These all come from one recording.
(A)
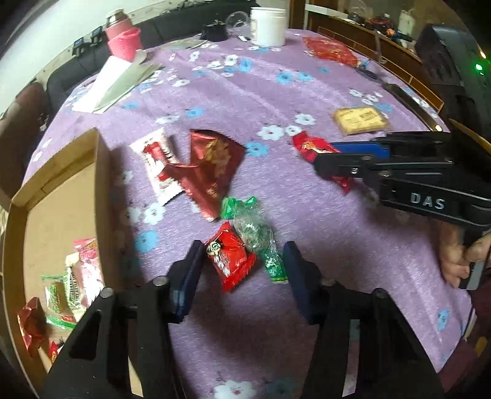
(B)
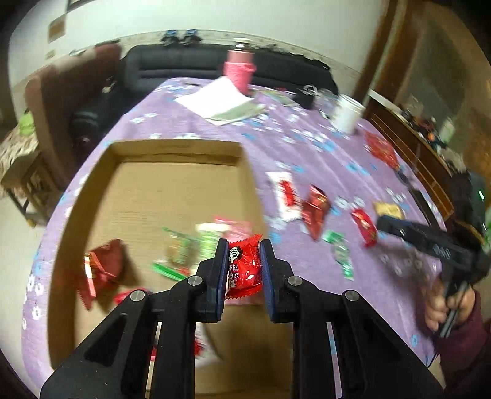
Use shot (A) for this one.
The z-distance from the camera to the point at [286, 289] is 11 centimetres.
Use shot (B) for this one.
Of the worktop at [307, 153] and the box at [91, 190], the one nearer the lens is the box.
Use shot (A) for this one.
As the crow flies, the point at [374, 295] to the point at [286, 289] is 6 centimetres.
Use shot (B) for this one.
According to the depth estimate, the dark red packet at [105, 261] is 13 centimetres from the camera.
